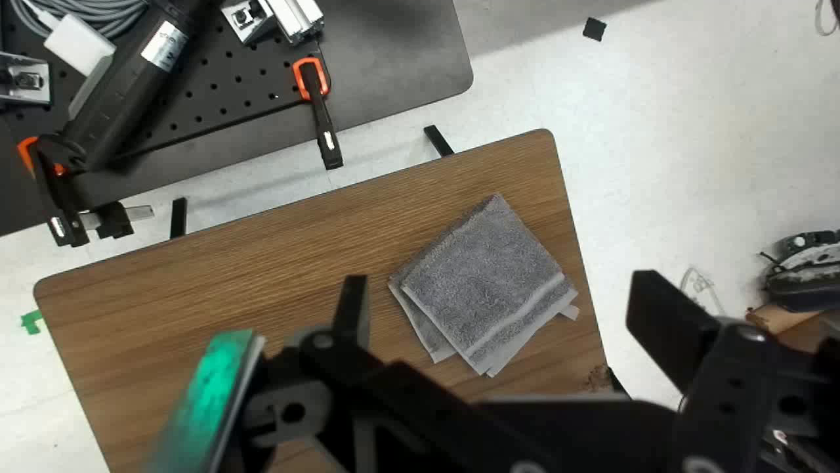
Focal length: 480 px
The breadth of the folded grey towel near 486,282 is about 8 inches.
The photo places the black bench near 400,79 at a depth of 21 inches.
